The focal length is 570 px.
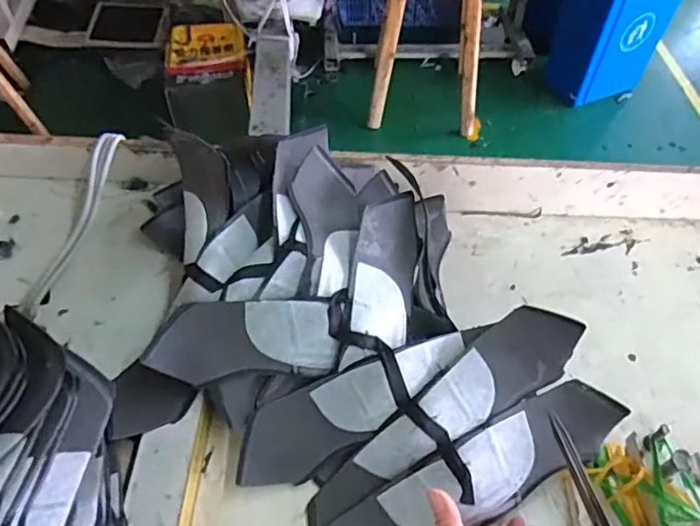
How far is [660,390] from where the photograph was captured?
584 mm

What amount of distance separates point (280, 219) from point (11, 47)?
180.6cm

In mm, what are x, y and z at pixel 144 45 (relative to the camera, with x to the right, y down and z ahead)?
(-690, -736, 1990)

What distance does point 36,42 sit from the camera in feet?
6.625

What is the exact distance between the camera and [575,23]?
179.9 centimetres

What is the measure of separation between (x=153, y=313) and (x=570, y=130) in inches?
64.71

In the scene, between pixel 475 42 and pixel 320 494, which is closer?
pixel 320 494

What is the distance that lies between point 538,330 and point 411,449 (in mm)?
160

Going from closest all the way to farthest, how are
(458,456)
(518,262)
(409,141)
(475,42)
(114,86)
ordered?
(458,456) → (518,262) → (475,42) → (409,141) → (114,86)

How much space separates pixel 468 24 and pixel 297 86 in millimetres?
635

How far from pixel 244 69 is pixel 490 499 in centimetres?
152.9

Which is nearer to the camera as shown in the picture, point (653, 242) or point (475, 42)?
point (653, 242)

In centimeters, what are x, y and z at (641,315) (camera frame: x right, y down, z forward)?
(34.3, 6.2, 64.2)

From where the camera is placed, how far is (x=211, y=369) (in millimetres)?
532

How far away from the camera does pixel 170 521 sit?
49.3 centimetres

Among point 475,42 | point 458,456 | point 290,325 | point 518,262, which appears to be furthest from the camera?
point 475,42

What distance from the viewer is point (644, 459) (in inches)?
18.58

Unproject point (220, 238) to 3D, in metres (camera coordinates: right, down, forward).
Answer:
(-0.128, -0.024, 0.579)

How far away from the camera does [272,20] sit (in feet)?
5.900

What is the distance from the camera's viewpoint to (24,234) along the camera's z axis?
673 millimetres

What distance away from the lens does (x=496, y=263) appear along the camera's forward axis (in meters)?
0.695

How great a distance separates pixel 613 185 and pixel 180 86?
4.335ft

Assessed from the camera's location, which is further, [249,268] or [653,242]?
[653,242]
